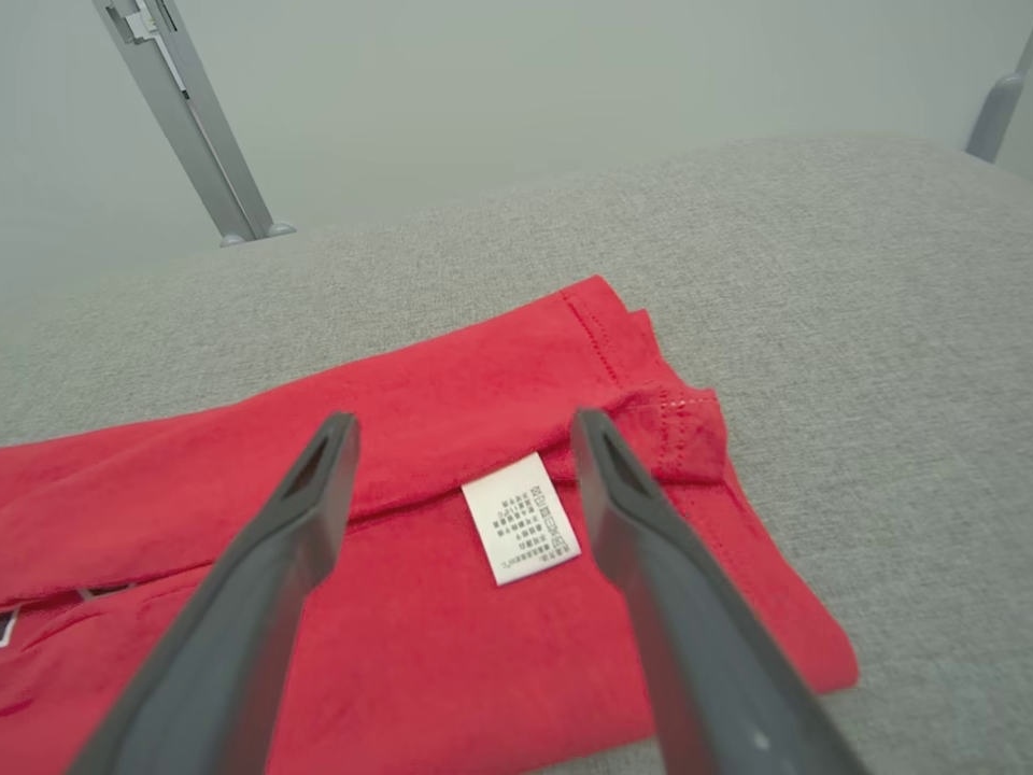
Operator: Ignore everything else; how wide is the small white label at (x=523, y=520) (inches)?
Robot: 1 inch
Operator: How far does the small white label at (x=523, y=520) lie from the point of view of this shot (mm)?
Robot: 158 millimeters
